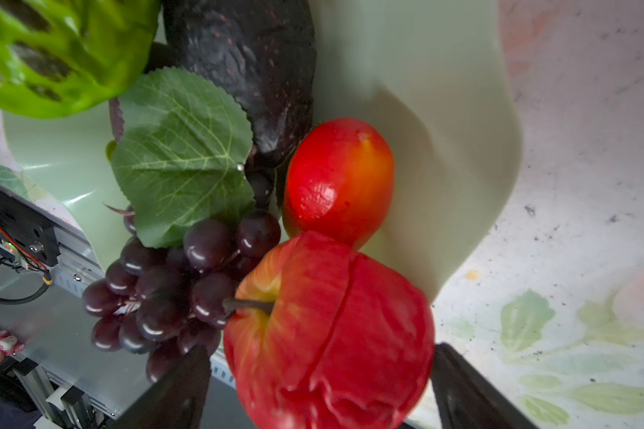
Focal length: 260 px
TCP centering move for the green fruit at pixel (56, 24) = Left: 6 cm, up: 10 cm
TCP centering move for the red fruit at pixel (341, 167) = Right: 1 cm, up: 6 cm
